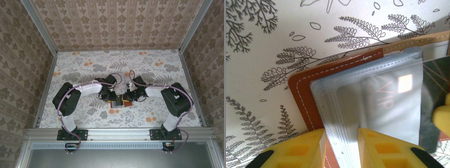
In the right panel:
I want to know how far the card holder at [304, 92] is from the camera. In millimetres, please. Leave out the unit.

77

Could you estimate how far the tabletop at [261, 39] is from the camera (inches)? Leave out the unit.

2.5

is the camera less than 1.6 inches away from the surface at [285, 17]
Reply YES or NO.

NO

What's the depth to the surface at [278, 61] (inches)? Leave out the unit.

2.7

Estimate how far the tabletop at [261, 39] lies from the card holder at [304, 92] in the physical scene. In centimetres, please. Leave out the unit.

3.4

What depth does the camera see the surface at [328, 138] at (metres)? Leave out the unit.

0.094

